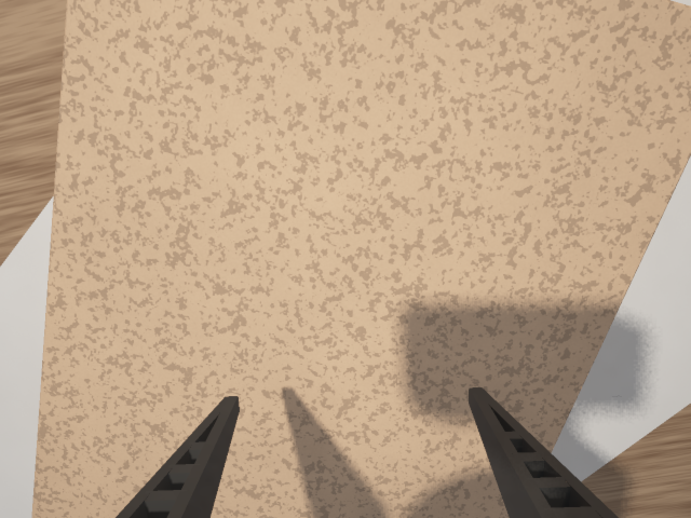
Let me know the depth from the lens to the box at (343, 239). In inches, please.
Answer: The box at (343, 239) sits about 6.2 in away.
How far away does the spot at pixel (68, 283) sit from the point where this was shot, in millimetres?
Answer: Depth: 165 mm.
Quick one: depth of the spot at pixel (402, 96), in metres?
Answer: Close to 0.144 m.
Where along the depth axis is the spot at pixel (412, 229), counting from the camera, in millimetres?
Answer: 156 mm from the camera.
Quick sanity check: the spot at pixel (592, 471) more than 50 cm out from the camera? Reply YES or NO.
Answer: NO
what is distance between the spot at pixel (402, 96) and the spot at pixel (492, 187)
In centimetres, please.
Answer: Roughly 3.8 cm.
